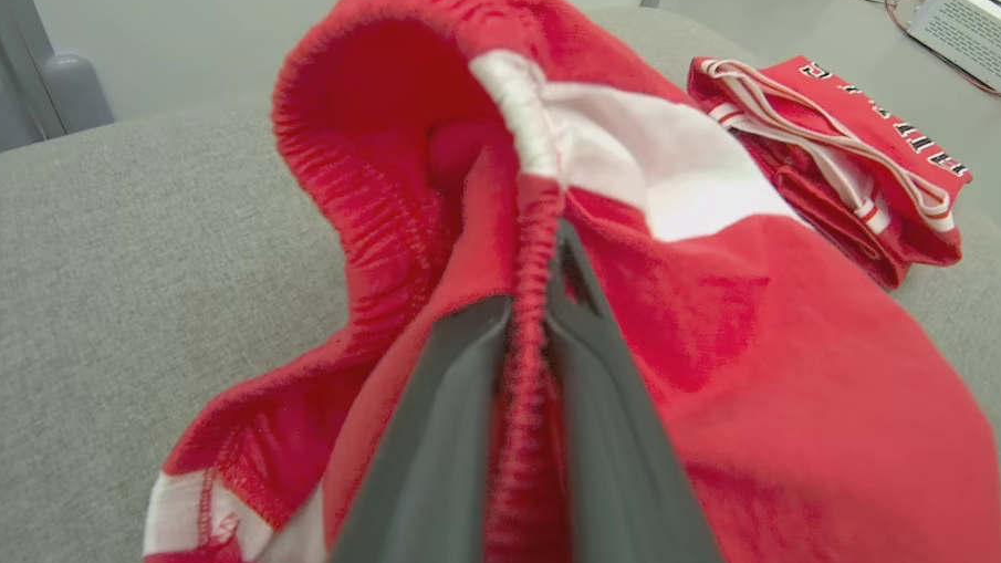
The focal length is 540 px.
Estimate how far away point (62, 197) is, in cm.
23.9
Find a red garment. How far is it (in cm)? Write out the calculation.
Position in the image: (859, 170)
Opposite edges: (724, 59), (960, 256)
Apparent size = √((960 - 724)² + (256 - 59)²) = 307 px
Real size ≈ 17.5 cm
Depth = focal length · real size / apparent size = 540 · 17.5 / 307 = 30.8 cm
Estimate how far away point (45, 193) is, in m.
0.240
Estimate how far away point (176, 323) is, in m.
0.203
